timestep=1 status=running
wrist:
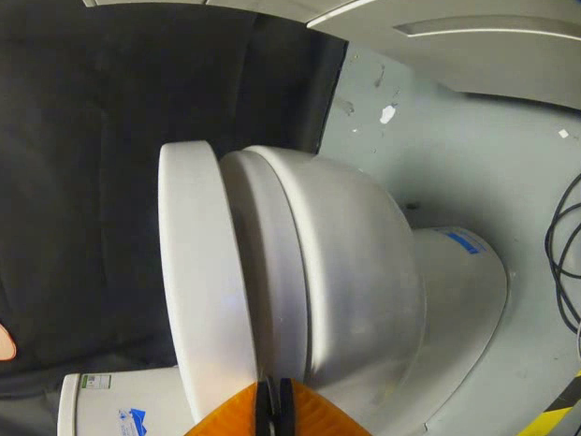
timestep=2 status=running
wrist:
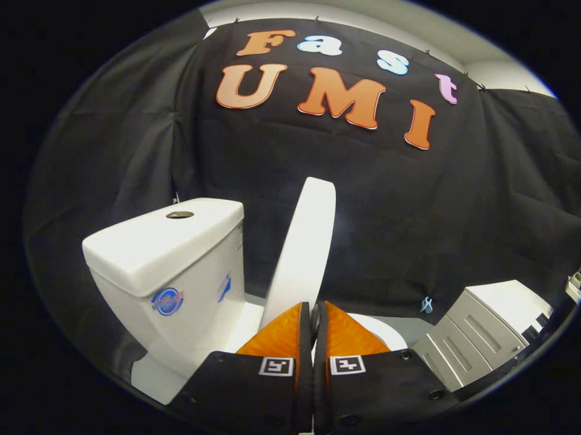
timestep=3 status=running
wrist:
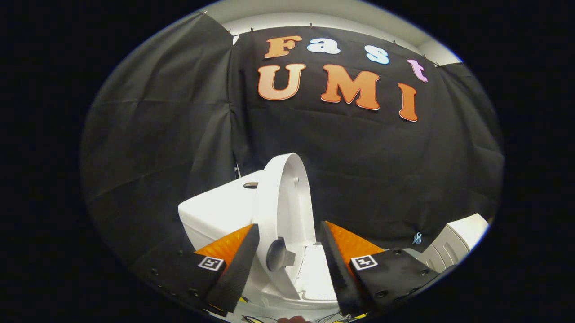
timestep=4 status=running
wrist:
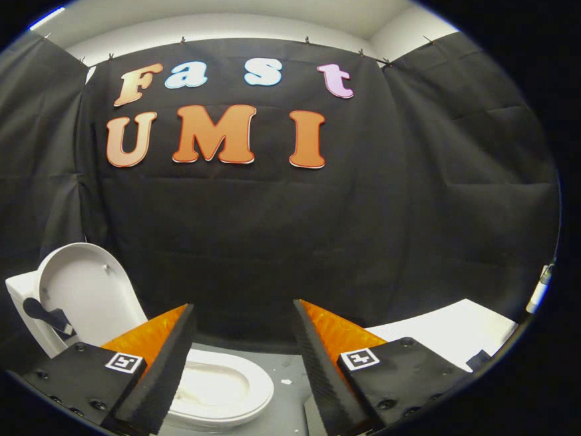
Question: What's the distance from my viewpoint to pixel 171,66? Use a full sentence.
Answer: The camera sees pixel 171,66 at a depth of 86.2cm.

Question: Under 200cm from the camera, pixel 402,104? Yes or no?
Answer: Yes

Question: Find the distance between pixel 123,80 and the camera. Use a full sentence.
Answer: The range from the camera to pixel 123,80 is 80.6cm.

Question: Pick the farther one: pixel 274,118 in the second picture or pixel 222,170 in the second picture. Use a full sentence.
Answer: Between pixel 222,170 in the second picture and pixel 274,118 in the second picture, the one that lies farther from the camera is pixel 222,170 in the second picture.

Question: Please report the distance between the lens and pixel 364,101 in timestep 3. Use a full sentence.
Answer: The camera's distance to pixel 364,101 in timestep 3 comes out to 83.7cm.

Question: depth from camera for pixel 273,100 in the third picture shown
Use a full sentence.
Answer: Looking through the camera, pixel 273,100 in the third picture shown is about 99.3cm away.

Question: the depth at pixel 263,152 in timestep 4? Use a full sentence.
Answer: The camera is separated from pixel 263,152 in timestep 4 by 103.2cm.

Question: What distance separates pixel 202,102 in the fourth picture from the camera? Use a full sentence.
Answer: In camera coordinates, pixel 202,102 in the fourth picture has a depth of 93.6cm.

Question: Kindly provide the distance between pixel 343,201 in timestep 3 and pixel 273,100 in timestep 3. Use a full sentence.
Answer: The real-world distance between pixel 343,201 in timestep 3 and pixel 273,100 in timestep 3 is approximately 106.9cm.

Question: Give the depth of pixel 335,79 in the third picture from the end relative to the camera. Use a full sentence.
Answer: Pixel 335,79 in the third picture from the end appears at a camera distance of 77.0cm.

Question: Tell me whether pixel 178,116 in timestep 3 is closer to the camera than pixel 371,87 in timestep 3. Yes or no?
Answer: Yes

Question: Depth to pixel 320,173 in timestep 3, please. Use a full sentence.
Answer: Pixel 320,173 in timestep 3 is at a depth of 107.3cm.

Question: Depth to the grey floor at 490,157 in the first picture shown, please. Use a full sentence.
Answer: Looking through the camera, the grey floor at 490,157 in the first picture shown is about 45.1cm away.

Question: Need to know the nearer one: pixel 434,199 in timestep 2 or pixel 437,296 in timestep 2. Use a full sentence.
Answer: Of pixel 434,199 in timestep 2 and pixel 437,296 in timestep 2, nearest the camera position is pixel 434,199 in timestep 2.

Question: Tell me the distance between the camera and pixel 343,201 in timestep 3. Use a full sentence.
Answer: The camera is separated from pixel 343,201 in timestep 3 by 108.4cm.

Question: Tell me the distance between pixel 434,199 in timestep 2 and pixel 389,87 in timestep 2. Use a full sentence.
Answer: A string stretched from pixel 434,199 in timestep 2 to pixel 389,87 in timestep 2 would measure 83.0cm.

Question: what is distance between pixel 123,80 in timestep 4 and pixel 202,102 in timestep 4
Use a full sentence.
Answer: From pixel 123,80 in timestep 4 to pixel 202,102 in timestep 4 it is 74.2cm.

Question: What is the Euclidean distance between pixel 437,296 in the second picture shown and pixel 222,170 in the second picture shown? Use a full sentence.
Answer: A string stretched from pixel 437,296 in the second picture shown to pixel 222,170 in the second picture shown would measure 187.1cm.

